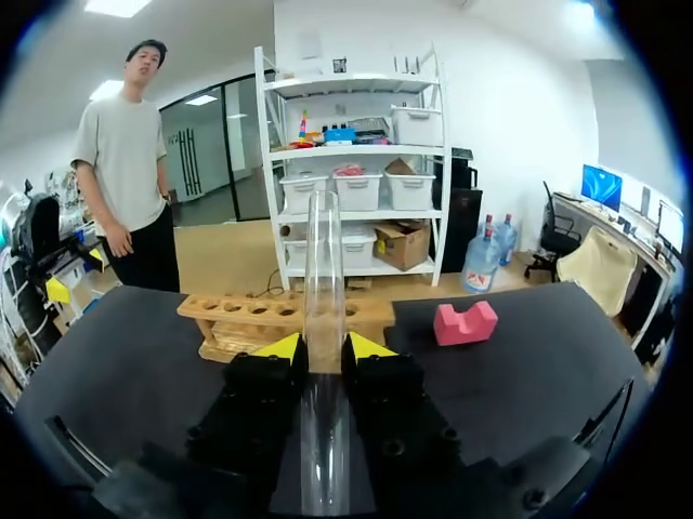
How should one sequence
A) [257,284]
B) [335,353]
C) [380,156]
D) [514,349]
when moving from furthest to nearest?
[257,284]
[380,156]
[514,349]
[335,353]

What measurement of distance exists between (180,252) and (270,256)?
1391 mm

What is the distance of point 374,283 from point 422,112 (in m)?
1.236

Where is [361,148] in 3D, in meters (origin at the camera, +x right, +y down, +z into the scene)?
(0.174, -0.610, 1.249)

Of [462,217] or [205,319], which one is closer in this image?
[205,319]

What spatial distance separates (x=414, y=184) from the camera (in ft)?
4.206

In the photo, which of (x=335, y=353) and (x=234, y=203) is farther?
(x=234, y=203)

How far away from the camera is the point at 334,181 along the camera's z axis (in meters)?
1.396

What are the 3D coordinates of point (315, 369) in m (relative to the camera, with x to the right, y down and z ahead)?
(-0.007, 0.053, 0.094)

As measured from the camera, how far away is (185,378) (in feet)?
0.703

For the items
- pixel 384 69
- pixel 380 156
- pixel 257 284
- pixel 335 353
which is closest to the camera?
pixel 335 353

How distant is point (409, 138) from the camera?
1177mm

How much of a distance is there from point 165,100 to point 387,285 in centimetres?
451.4

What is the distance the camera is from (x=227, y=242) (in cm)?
270.1

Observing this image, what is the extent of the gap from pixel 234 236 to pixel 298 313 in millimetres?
2968

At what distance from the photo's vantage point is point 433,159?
147.7cm

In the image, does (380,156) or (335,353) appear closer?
(335,353)

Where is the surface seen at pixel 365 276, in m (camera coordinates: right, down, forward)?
(0.248, 0.180, 1.669)

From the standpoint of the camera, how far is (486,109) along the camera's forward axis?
1338mm

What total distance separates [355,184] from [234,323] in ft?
3.866

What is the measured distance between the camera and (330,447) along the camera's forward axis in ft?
0.237

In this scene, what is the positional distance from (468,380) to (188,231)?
12.983 ft

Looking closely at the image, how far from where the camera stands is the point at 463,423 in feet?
0.499
